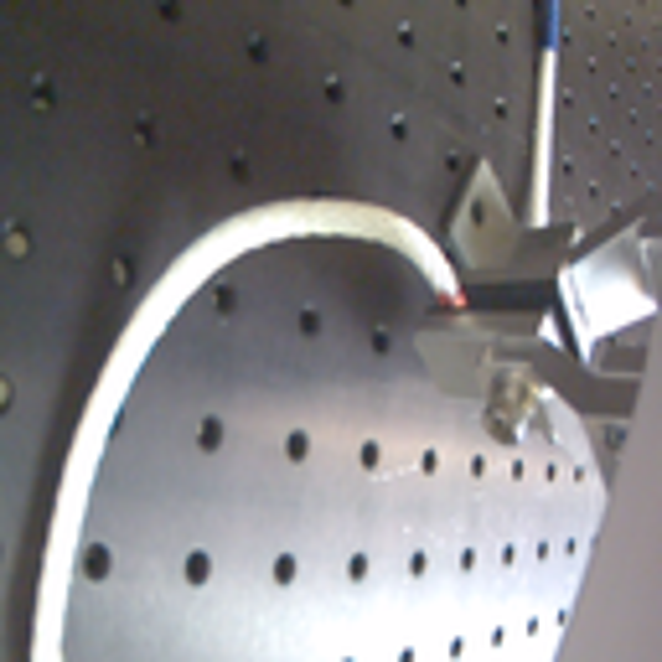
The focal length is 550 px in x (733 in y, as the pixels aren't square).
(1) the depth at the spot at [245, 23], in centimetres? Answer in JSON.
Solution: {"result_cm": 13.2}
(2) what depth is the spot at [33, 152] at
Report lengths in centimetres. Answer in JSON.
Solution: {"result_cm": 10.3}
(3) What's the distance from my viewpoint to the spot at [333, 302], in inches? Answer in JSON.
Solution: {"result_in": 5.8}
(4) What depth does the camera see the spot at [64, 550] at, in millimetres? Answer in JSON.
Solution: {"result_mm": 98}
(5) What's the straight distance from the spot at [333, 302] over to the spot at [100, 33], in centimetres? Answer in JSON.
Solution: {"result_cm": 7.8}
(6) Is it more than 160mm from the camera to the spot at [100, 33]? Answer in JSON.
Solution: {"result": false}
